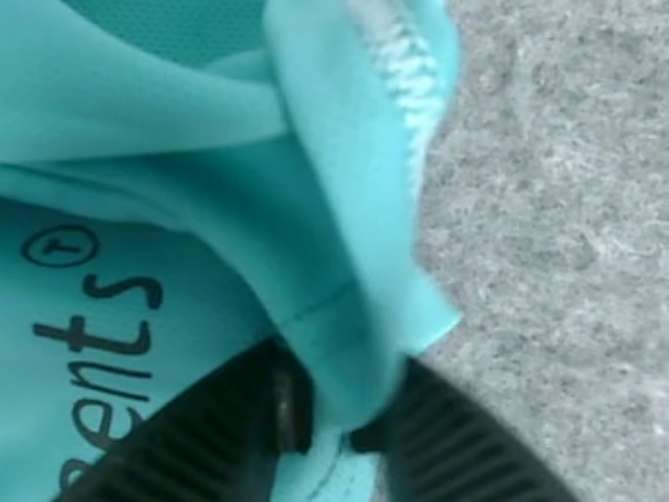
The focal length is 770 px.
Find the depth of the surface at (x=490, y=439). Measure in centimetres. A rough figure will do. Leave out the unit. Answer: 10
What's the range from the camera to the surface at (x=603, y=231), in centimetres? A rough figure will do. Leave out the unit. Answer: 15
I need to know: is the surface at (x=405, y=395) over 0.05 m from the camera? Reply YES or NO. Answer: YES
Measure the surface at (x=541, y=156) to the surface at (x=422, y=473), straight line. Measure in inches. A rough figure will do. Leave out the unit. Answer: 3
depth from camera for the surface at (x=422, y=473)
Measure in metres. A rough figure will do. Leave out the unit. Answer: 0.10
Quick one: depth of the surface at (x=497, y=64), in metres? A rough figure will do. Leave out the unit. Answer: 0.15
